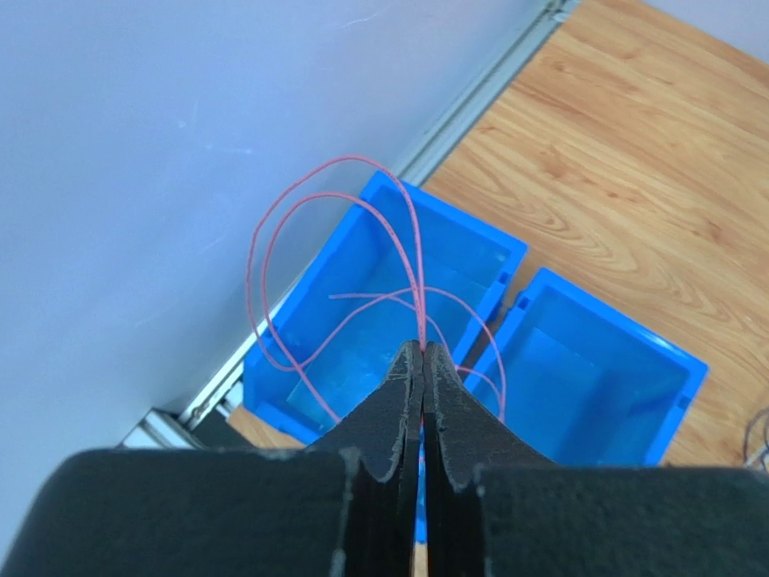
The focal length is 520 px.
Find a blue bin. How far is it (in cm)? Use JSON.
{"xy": [602, 383], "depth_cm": 50.5}
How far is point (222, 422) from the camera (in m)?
0.526
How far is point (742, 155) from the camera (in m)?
0.585
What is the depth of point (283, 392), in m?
0.494
